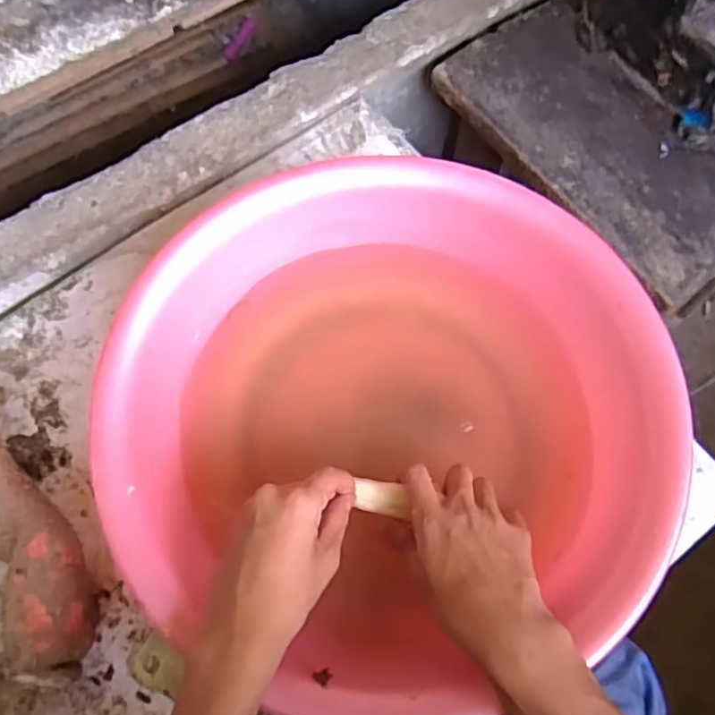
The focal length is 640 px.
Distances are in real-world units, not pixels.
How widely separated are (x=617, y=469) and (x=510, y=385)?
119 millimetres

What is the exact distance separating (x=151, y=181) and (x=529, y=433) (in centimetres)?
44.2

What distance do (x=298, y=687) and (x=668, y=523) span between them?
10.18 inches

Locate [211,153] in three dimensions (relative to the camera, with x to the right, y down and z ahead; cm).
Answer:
(-14.8, -20.5, 66.5)

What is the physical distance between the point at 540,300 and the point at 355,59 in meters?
0.365

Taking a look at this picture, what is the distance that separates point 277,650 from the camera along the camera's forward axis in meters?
0.361

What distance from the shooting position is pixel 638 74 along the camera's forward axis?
688 millimetres

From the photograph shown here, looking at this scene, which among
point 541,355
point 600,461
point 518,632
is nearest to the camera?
point 518,632

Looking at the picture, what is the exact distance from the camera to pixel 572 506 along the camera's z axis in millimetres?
478

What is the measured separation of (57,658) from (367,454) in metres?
0.270

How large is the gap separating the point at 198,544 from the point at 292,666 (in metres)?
0.107

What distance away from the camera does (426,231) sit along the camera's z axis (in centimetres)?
55.0

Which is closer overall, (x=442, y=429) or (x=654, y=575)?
(x=654, y=575)

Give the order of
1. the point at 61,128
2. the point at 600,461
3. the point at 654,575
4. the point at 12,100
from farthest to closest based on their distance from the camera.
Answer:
the point at 61,128
the point at 12,100
the point at 600,461
the point at 654,575

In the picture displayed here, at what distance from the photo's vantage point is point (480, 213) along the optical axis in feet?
1.759

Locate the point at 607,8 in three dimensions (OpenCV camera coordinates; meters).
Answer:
(0.262, -0.363, 0.690)

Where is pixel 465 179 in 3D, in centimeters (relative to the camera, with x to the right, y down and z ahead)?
(8.9, -14.3, 52.8)

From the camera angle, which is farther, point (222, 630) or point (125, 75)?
point (125, 75)

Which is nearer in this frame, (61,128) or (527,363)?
(527,363)

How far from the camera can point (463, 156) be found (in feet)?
2.769

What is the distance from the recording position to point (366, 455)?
1.705 feet

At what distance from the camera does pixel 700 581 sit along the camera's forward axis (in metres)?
1.032

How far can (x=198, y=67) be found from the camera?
1.467 meters
